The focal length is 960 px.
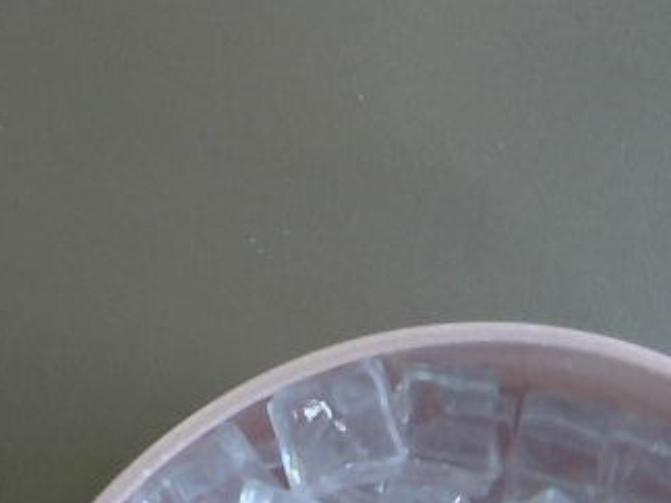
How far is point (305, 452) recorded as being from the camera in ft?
0.704

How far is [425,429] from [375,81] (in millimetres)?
113

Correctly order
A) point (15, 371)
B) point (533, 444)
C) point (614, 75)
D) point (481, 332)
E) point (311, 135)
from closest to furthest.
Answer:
point (481, 332), point (533, 444), point (15, 371), point (311, 135), point (614, 75)

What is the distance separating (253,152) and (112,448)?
3.66 inches

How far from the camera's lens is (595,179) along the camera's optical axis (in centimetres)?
30.0

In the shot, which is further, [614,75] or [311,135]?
[614,75]

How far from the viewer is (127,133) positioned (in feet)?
0.886

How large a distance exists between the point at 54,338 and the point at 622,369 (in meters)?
0.148

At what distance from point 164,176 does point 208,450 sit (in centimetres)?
9.4

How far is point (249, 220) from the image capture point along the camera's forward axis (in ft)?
0.908

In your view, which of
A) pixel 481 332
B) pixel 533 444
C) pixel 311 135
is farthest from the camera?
pixel 311 135

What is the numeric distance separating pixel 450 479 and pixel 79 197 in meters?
0.126

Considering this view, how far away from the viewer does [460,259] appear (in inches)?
11.43

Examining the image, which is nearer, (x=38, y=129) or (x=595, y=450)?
(x=595, y=450)

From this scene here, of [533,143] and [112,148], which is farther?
[533,143]

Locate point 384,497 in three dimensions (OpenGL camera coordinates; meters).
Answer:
(0.010, -0.054, -0.220)

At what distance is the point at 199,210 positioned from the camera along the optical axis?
27.4cm

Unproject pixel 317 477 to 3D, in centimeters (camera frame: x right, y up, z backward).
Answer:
(-0.4, -4.9, -21.6)

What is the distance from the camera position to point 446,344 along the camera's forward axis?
0.191 m

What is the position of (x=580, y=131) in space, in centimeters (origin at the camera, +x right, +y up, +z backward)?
(7.3, 3.7, -30.0)

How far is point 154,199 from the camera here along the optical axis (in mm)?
271

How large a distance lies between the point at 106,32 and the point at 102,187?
0.046 meters

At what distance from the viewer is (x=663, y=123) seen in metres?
0.305
